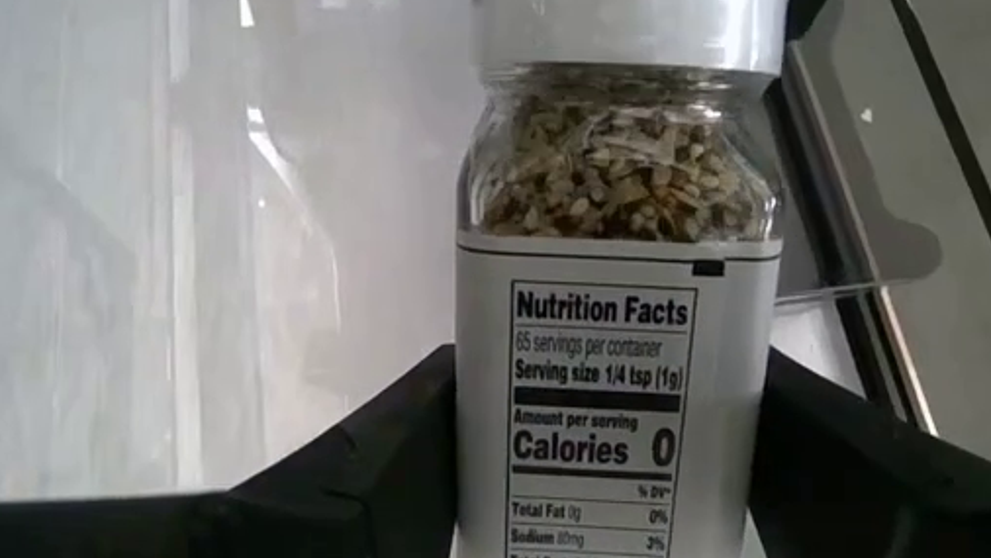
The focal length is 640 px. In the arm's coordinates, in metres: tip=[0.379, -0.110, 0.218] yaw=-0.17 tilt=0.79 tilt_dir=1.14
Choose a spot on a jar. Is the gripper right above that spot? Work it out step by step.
Jar: at (619, 279)
Where the gripper would land: (606, 368)
Error right in the picture ≈ -0.010 m (measured parallel to the ground, though from here the point appears right of the landing spot)
Error up in the picture ≈ 0.002 m
Picture right, in the arm's axes = (cos(yaw), sin(yaw)) = (cos(-0.17), sin(-0.17)) = (0.986, -0.169)
Picture up, in the arm's axes = (-sin(yaw), cos(yaw)) = (0.169, 0.986)
Move = error right × picture right + error up × picture up = -0.010 × (0.986, -0.169) + 0.002 × (0.169, 0.986) = (-0.010, 0.004) m
Target = tip + move = (0.379, -0.110) + (-0.010, 0.004) = (0.369, -0.106) m
Length of the move = √((-0.010)² + 0.004²) = 0.011 m
Lined up (within 0.02 m)? 0.011 < 0.02, so yes
